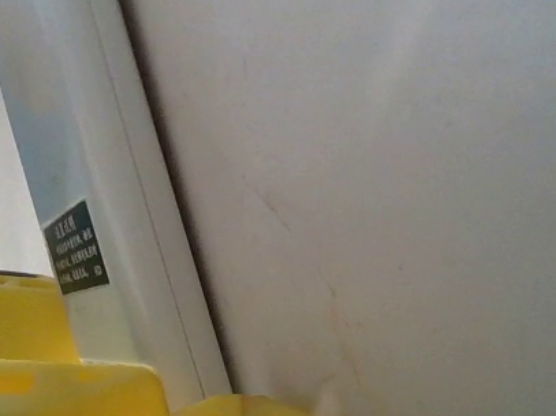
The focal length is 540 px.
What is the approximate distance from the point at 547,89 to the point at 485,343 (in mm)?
26

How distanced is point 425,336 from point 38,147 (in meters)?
0.099

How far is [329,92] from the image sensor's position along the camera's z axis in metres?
0.069

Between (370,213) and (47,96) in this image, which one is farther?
(47,96)

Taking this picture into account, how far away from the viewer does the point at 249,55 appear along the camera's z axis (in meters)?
0.081

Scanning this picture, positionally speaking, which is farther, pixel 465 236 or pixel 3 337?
pixel 3 337

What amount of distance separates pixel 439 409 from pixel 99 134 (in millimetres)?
75

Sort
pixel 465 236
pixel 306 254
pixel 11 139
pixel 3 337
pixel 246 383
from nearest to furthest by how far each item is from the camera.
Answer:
pixel 465 236 → pixel 306 254 → pixel 246 383 → pixel 3 337 → pixel 11 139

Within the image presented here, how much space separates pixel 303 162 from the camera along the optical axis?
0.250 ft

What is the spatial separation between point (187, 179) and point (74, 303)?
4.8 centimetres

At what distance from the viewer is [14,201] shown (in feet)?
0.886

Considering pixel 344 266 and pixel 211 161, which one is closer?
pixel 344 266

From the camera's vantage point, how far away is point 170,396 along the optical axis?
96 millimetres

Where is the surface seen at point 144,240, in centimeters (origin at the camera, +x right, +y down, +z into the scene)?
(-2.5, 0.6, 9.9)

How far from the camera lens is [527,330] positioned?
0.177 feet

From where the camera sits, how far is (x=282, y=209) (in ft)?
0.271

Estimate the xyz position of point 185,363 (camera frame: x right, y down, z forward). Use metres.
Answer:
(-0.017, 0.029, 0.097)

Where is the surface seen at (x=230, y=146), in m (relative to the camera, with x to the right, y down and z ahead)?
(-0.008, -0.010, 0.091)

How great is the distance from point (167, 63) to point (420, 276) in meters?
0.065

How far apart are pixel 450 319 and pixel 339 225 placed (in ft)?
0.062

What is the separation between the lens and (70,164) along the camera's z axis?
0.355 ft

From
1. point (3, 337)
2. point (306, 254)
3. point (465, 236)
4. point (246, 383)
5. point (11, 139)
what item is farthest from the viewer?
point (11, 139)

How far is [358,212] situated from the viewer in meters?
0.069
